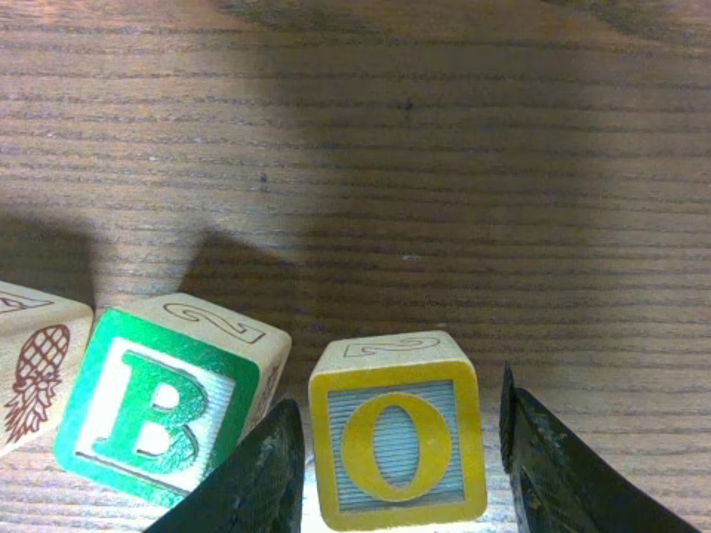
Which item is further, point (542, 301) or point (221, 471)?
point (542, 301)

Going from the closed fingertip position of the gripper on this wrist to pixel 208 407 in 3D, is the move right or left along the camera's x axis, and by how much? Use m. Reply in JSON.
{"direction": "left", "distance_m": 0.033}

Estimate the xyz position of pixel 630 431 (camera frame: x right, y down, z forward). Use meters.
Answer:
(0.067, 0.040, 0.111)

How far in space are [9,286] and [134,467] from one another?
0.189 feet

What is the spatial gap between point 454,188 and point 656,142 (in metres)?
0.050

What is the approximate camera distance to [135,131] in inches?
4.56

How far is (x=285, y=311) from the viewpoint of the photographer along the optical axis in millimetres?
115

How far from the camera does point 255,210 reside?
0.377 feet

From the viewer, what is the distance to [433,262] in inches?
4.44

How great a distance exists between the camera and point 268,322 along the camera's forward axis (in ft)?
0.379

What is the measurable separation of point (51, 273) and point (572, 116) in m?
0.128

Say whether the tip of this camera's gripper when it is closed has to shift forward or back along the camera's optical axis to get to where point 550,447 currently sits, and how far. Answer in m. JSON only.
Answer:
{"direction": "back", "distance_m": 0.026}

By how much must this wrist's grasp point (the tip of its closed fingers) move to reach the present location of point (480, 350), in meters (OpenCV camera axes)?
(0.022, -0.014, 0.018)

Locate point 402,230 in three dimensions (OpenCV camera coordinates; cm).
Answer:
(1.1, -0.9, 11.3)

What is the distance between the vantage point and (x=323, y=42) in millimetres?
113

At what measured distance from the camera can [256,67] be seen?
0.114m

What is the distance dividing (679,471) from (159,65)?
158mm

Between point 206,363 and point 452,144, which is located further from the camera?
point 452,144

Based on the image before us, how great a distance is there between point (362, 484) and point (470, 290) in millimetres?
51

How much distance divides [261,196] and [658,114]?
0.316 feet

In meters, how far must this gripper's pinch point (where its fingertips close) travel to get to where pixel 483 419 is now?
0.030

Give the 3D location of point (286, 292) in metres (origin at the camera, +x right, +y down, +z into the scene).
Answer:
(-0.016, 0.006, 0.115)

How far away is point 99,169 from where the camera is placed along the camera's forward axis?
0.382ft

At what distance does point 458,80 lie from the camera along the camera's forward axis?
111mm

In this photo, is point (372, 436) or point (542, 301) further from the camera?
point (542, 301)
